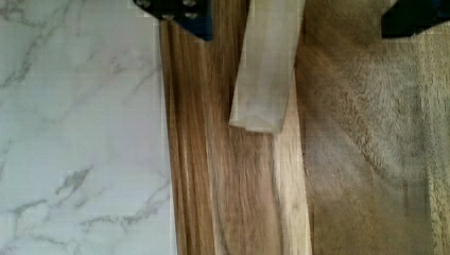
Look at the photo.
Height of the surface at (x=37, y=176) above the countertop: 0.0 cm
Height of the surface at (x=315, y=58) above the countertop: 1.5 cm
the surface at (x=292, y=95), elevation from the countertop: 1.5 cm
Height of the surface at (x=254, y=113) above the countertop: 2.7 cm
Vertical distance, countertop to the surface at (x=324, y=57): 1.5 cm
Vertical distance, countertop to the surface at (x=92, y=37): 0.0 cm
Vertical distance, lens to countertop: 23.3 cm
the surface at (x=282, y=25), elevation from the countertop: 2.7 cm
